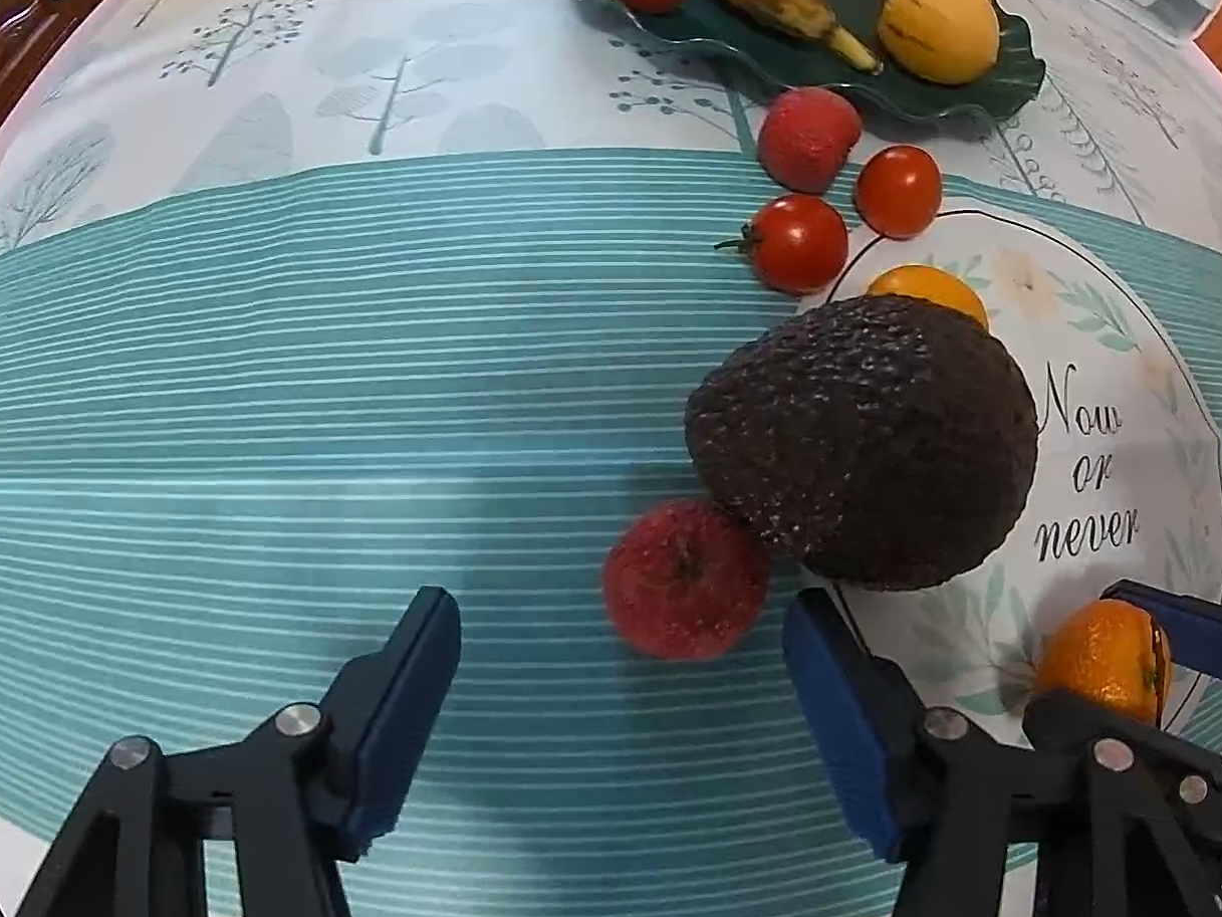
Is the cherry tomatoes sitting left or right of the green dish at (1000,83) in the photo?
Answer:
left
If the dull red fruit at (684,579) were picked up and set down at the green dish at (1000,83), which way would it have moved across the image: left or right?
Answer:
right
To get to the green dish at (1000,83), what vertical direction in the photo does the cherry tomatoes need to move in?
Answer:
up
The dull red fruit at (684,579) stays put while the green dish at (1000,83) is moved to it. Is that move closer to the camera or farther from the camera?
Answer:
closer
